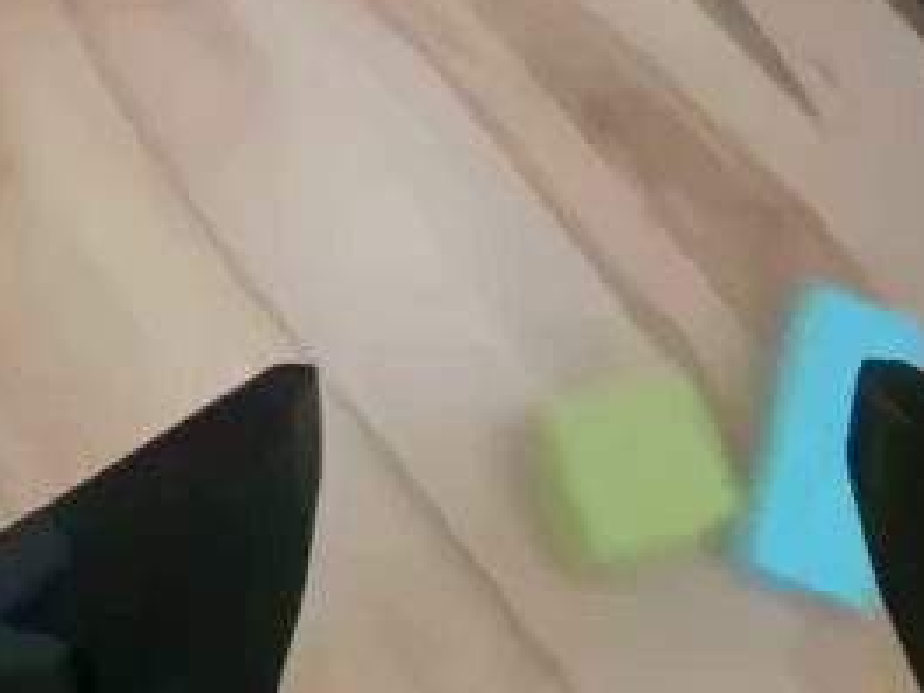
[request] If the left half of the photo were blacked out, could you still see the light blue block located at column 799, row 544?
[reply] yes
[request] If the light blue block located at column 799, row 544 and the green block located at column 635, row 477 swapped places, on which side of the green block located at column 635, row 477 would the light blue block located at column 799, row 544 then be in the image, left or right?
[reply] left
